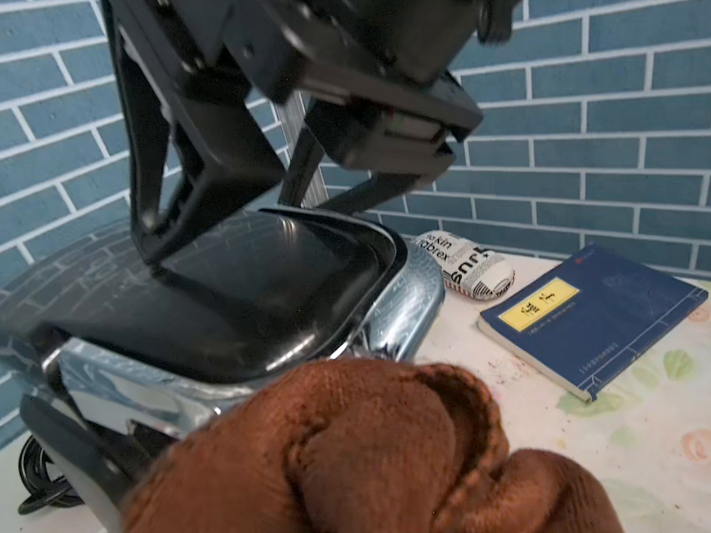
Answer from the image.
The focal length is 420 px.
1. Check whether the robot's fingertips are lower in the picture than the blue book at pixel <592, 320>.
yes
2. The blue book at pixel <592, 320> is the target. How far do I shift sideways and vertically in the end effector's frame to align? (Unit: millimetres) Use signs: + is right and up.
(197, -155)
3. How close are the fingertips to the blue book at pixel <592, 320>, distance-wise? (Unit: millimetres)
373
